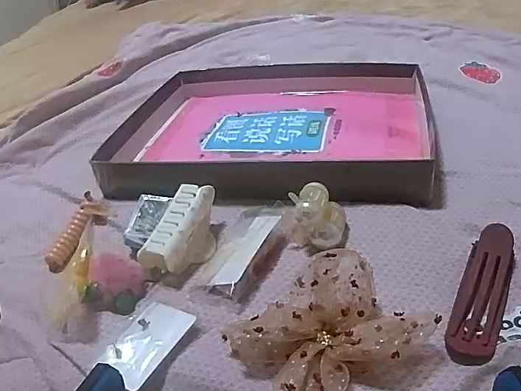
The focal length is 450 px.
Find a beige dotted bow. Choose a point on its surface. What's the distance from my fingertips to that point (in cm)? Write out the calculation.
Where the fingertips would meet: at (312, 370), depth: about 12.9 cm
Beige dotted bow: at (324, 336), depth: about 24.7 cm
Forward = object depth - fingertip depth = 24.7 - 12.9 = 11.8 cm
Right of the fingertips: about 0.8 cm
Down from the fingertips: about 1.4 cm
Distance = sqrt(forward^2 + right^2 + down^2) = sqrt(11.8^2 + 0.8^2 + 1.4^2) = 11.9 cm
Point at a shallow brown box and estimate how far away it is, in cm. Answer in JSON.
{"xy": [265, 189], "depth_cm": 36.3}
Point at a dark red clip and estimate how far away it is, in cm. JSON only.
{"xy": [483, 303], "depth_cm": 27.0}
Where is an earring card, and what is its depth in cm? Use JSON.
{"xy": [151, 340], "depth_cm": 26.0}
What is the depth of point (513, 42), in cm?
63.9
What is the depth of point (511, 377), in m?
0.10
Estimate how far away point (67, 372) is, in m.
0.25
